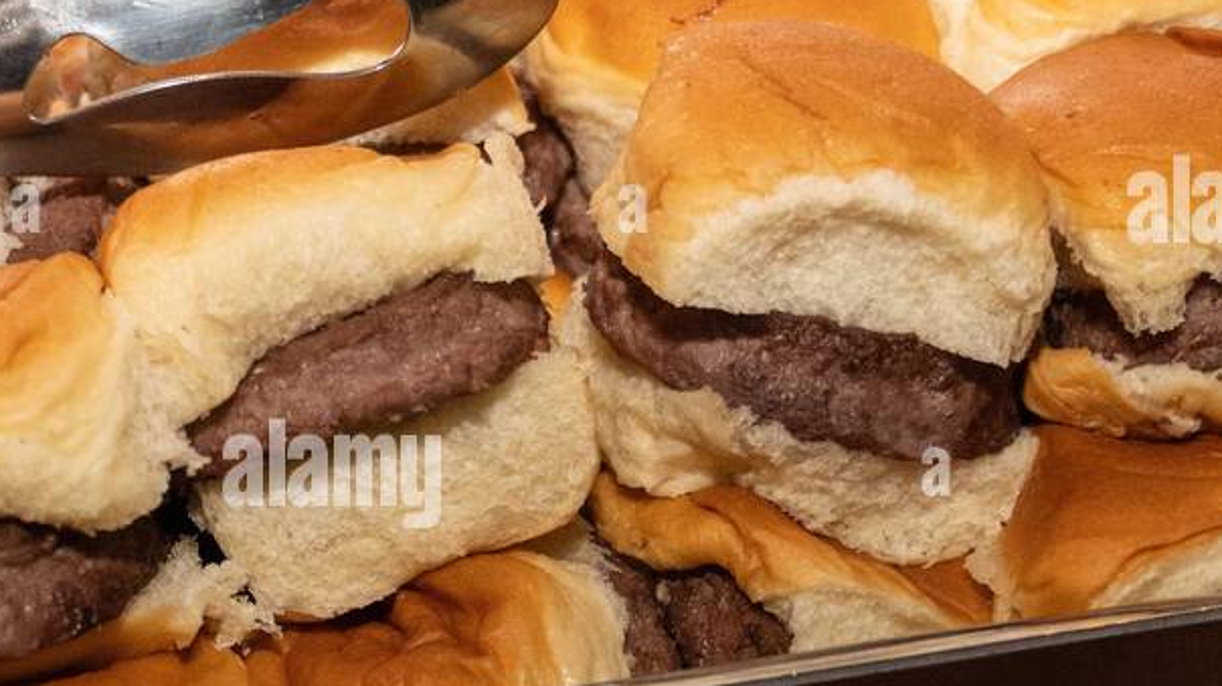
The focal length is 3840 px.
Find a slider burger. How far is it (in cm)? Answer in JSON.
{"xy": [820, 286], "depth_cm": 54.5}
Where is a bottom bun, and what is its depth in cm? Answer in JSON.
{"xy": [106, 642], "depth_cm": 53.9}
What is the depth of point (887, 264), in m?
0.540
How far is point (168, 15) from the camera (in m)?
0.540
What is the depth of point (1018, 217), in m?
0.537
